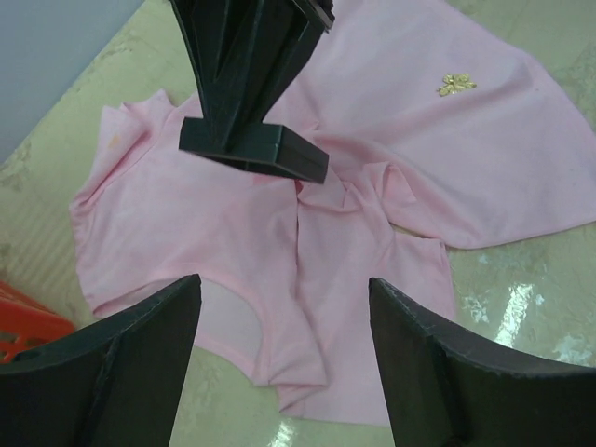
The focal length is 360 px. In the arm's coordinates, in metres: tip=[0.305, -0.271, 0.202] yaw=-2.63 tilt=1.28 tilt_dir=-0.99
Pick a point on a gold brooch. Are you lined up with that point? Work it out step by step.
Gold brooch: pixel (456, 83)
Where the gripper would land if lowered straight down: (337, 343)
Offset right in the picture ~ 0.143 m
Offset up in the picture ~ 0.271 m
Picture right, in the arm's axes = (cos(yaw), sin(yaw)) = (cos(-2.63), sin(-2.63)) = (-0.872, -0.490)
Picture up, in the arm's axes = (-sin(yaw), cos(yaw)) = (0.490, -0.872)
Move = offset right * picture right + offset up * picture up = 0.143 * (-0.872, -0.490) + 0.271 * (0.490, -0.872) = (0.008, -0.306) m
Goal = tip + move = (0.305, -0.271) + (0.008, -0.306) = (0.313, -0.577) m
Distance to move = sqrt(0.008**2 + (-0.306)**2) = 0.306 m
Lined up (within 0.02 m)? 0.306 >= 0.02, so no
